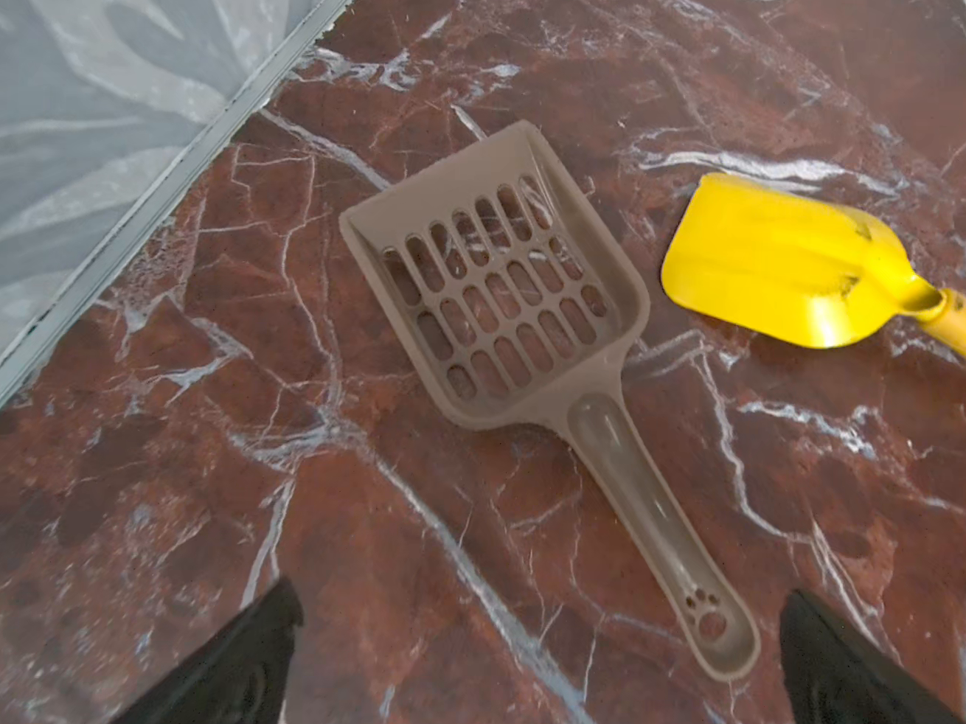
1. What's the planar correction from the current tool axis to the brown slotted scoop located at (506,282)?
10 mm left / 14 mm up
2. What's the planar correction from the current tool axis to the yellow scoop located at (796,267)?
106 mm right / 23 mm up
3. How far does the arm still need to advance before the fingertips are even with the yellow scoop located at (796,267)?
roughly 125 mm
